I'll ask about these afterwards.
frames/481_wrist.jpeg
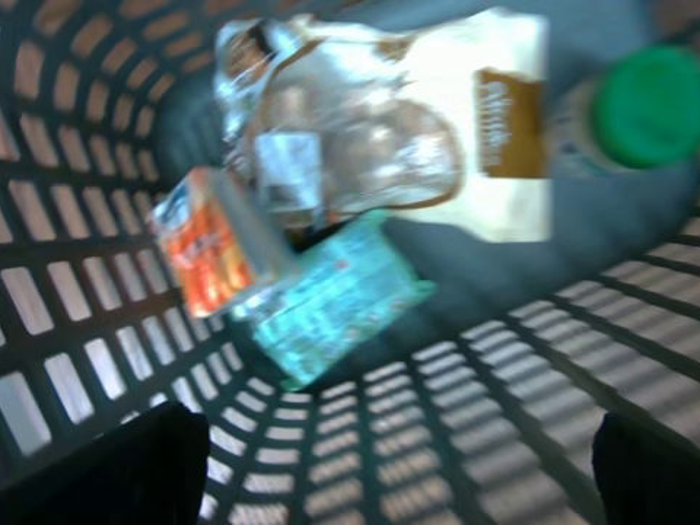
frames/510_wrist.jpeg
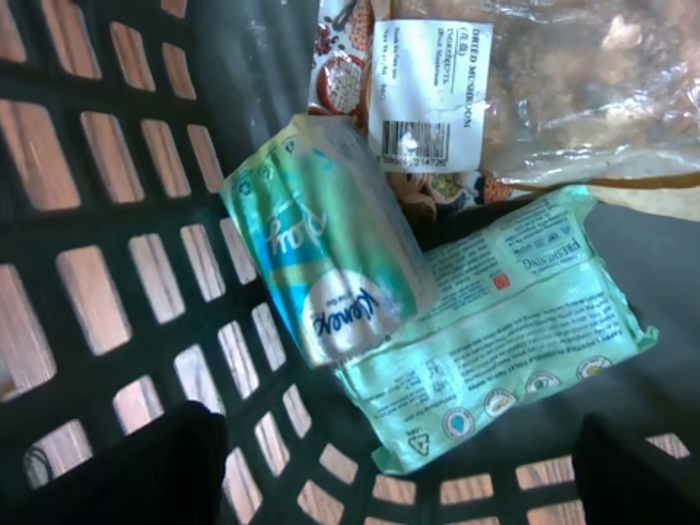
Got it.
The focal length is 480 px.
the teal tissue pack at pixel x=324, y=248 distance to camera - 15.4 centimeters.
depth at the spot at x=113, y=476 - 6.8 centimeters.
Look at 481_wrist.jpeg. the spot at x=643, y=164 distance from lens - 25.7 centimeters.
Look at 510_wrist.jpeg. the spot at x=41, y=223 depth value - 11.2 centimeters.
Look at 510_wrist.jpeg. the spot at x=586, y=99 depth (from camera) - 14.9 centimeters.
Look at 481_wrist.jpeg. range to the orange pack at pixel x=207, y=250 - 27.1 centimeters.
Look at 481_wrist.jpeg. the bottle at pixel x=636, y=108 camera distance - 25.2 centimeters.
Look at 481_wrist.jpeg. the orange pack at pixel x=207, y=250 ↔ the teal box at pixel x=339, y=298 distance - 9.2 centimeters.
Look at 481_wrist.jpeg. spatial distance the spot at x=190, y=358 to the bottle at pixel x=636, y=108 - 28.8 centimeters.
